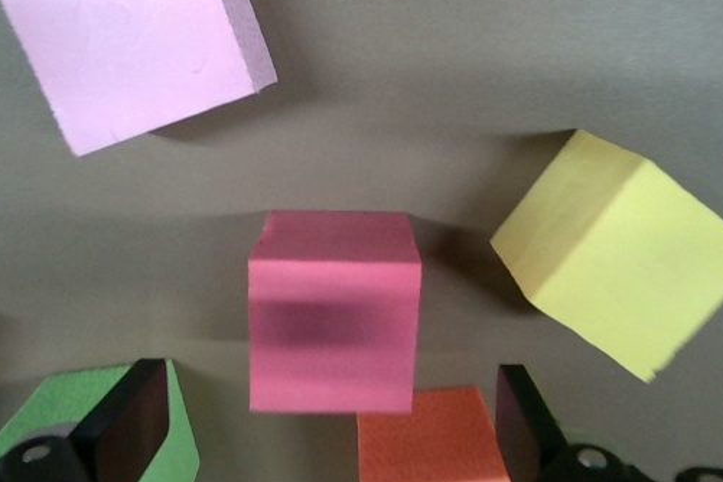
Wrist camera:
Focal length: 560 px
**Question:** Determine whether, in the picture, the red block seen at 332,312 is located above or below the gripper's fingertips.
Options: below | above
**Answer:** above

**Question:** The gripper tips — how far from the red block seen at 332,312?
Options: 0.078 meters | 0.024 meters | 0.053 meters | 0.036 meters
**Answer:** 0.036 meters

